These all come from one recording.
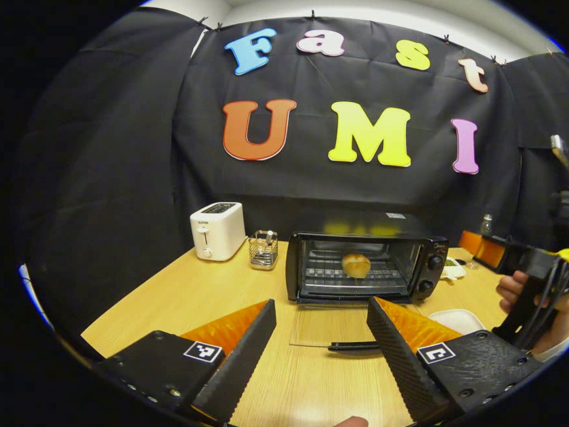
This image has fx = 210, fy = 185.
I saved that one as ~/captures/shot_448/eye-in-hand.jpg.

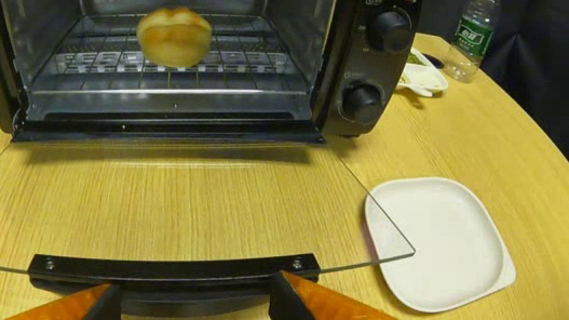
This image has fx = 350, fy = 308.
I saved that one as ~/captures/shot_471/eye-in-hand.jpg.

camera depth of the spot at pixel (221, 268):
15.9 centimetres
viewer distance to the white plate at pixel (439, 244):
24.7 centimetres
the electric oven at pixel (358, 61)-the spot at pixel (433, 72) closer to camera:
The electric oven at pixel (358, 61)
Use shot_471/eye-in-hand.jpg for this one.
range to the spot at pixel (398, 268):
22.5 centimetres
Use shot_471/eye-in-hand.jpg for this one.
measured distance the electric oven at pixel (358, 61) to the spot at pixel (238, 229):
16.1 centimetres
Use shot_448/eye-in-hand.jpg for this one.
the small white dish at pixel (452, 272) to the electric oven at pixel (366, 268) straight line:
29.4 centimetres
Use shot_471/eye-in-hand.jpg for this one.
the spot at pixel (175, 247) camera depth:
21.0 centimetres
